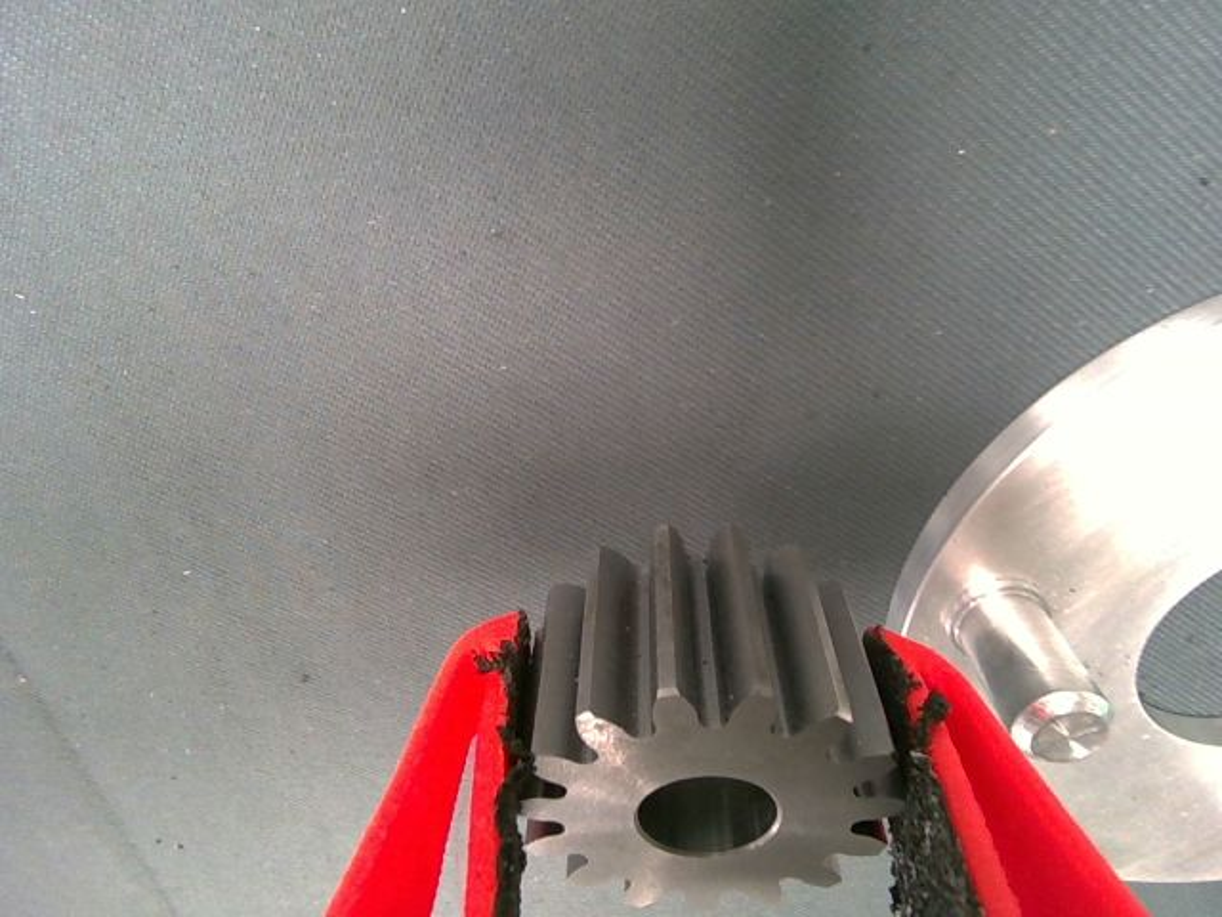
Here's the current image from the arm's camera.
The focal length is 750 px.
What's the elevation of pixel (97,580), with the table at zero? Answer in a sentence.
Measured up from the table, pixel (97,580) is at 0 millimeters.
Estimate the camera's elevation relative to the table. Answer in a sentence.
The camera is 102 millimeters above the table.
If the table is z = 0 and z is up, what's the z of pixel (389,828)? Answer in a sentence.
Relative to the table, the height of pixel (389,828) is 62 millimeters.
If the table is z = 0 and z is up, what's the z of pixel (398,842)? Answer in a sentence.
Pixel (398,842) is 63 millimeters above the table.
